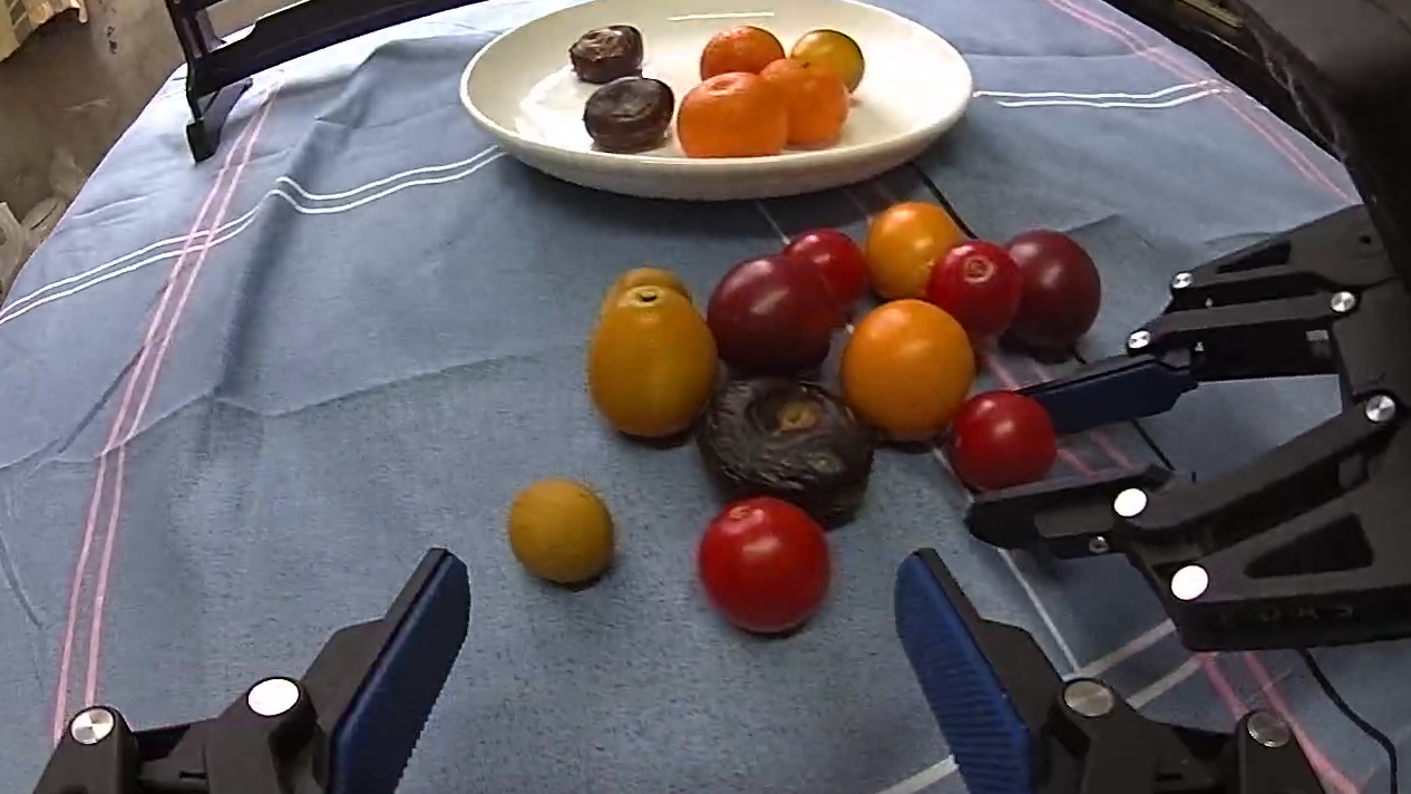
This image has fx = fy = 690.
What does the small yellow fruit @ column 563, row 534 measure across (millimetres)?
25 millimetres

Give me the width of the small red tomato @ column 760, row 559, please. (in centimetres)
2.9 centimetres

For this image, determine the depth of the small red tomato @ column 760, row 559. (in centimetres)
14.2 centimetres

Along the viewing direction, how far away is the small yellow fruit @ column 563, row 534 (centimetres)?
15.6 centimetres

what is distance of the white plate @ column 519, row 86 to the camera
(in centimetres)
33.5 centimetres

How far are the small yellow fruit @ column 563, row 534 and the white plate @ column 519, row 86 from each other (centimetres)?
27.0 centimetres

